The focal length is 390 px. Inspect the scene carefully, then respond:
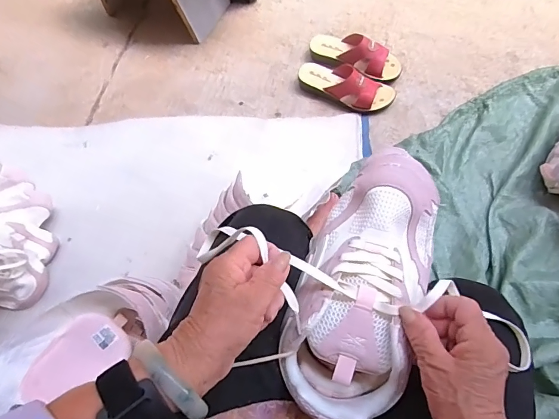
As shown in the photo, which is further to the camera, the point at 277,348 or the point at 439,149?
the point at 439,149

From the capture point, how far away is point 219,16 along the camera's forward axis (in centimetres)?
109.0

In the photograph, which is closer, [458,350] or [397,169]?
[458,350]

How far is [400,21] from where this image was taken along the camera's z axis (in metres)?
1.05

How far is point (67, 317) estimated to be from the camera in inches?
20.36

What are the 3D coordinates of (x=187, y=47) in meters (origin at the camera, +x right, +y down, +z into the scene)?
(-0.244, -0.433, 1.043)

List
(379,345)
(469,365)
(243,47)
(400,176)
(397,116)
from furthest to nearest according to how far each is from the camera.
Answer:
(243,47) → (397,116) → (400,176) → (379,345) → (469,365)

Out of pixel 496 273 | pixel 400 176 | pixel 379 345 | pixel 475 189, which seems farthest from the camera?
pixel 475 189

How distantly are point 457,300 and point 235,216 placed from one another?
226 millimetres

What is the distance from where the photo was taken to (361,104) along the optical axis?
2.946 ft

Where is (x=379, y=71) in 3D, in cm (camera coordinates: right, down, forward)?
(24.1, -33.3, 93.0)

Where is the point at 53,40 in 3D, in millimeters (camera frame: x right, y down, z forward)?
(-615, -462, 1082)

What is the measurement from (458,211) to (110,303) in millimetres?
679

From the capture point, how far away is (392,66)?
37.24 inches

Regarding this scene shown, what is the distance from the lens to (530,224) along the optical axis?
29.82 inches

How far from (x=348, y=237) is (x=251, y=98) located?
67.9 cm

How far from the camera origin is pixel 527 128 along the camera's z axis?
0.87 m

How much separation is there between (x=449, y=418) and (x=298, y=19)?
3.425ft

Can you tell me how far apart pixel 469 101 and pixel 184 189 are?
69.5cm

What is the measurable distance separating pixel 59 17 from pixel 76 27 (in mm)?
71

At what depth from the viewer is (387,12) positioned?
3.495 feet

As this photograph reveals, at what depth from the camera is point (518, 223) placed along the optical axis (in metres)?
0.77

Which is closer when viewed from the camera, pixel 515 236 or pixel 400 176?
pixel 400 176
